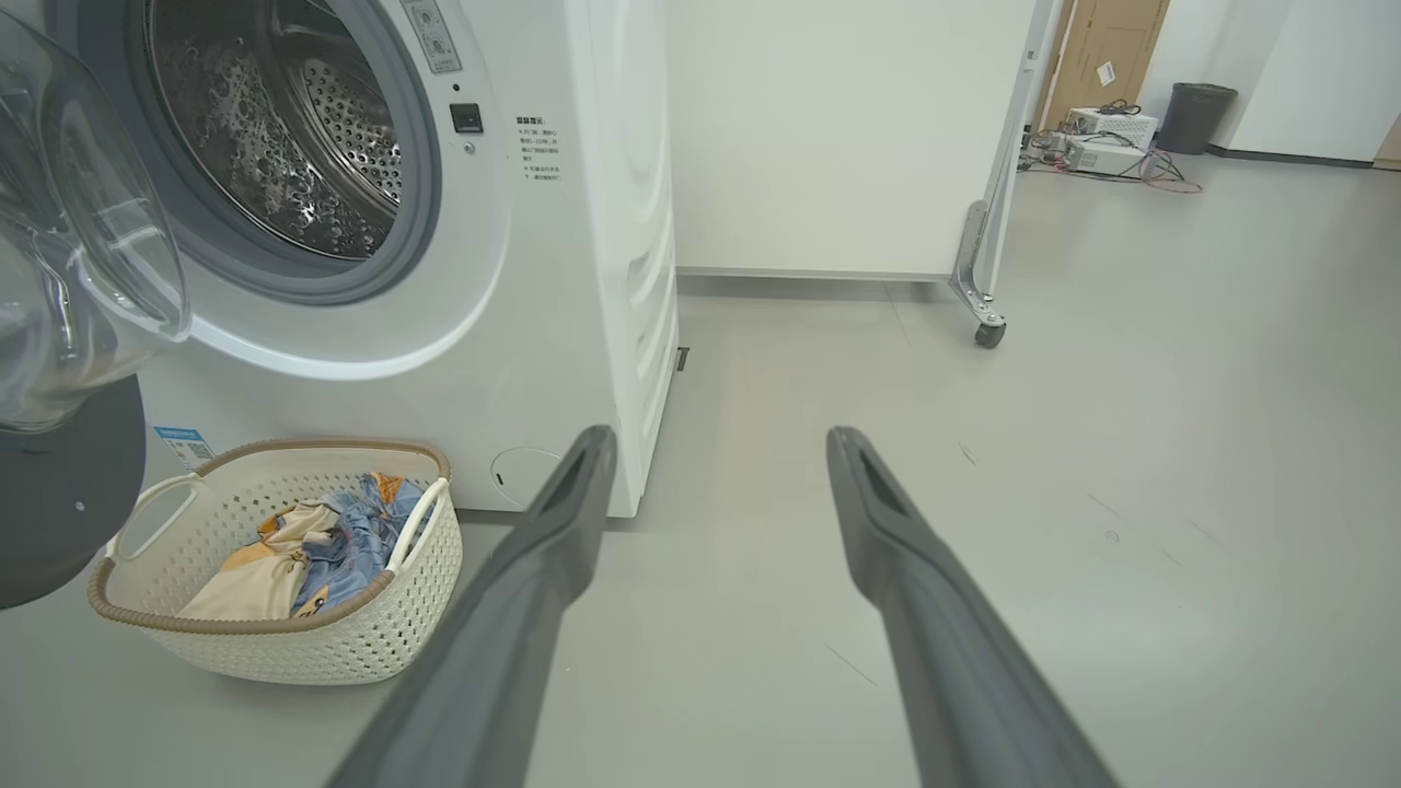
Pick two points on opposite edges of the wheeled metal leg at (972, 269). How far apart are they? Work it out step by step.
Actual span ≈ 25.2 cm
Opposite edges: (965, 222), (984, 347)
Span in the image = sqrt((984 - 965)^2 + (347 - 222)^2) = 126 px
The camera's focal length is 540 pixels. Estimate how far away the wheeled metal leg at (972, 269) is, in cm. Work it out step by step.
Depth = focal length * actual span / span in the image = 540 * 25.2 / 126 = 108.0 cm
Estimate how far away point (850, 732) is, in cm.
49.3
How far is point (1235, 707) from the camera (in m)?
0.488
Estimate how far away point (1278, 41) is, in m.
1.972
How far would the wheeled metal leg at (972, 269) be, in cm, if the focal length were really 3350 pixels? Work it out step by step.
Depth = focal length * actual span / span in the image = 3350 * 25.2 / 126 = 670.0 cm
